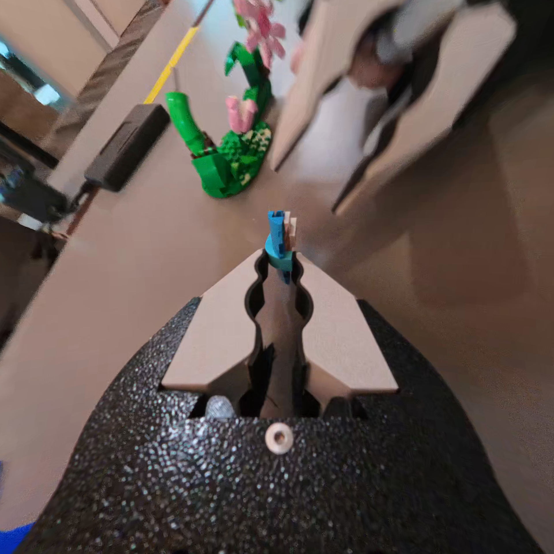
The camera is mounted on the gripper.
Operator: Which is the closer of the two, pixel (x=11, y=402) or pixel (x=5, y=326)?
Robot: Pixel (x=11, y=402), by the look of it.
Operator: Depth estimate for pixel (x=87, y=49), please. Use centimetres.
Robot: Approximately 302.2 centimeters.
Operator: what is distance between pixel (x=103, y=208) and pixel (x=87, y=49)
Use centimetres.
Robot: approx 455.2 centimeters
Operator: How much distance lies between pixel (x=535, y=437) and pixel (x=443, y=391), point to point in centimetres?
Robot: The distance is about 7.6 centimeters.
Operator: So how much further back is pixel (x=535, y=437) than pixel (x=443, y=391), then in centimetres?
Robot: 3.1 centimeters.
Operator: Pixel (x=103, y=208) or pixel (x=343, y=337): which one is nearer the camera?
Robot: It's pixel (x=343, y=337).
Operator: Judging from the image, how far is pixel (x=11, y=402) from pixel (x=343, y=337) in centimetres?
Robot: Best guess: 32.9 centimeters.
